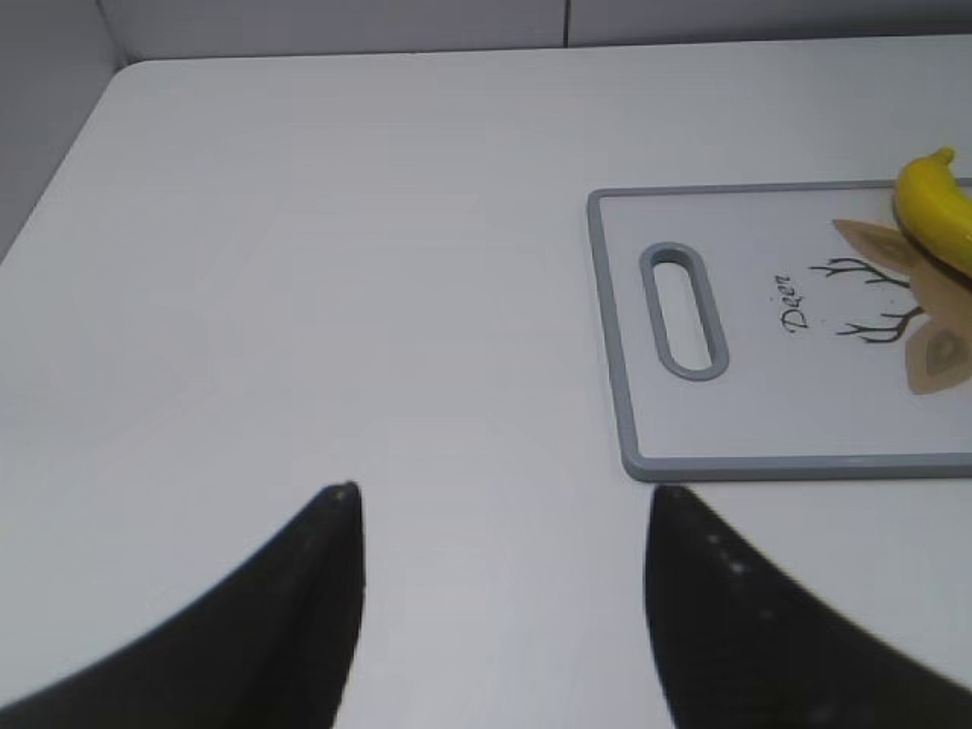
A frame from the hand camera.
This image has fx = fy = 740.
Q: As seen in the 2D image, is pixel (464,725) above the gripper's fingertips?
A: No.
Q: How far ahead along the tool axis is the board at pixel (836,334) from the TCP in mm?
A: 305
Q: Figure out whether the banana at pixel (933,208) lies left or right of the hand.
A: right
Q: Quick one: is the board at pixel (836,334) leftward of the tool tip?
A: No.
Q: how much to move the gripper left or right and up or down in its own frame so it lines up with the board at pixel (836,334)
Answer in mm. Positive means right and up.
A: [194, -74]
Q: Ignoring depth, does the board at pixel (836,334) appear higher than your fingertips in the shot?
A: Yes.
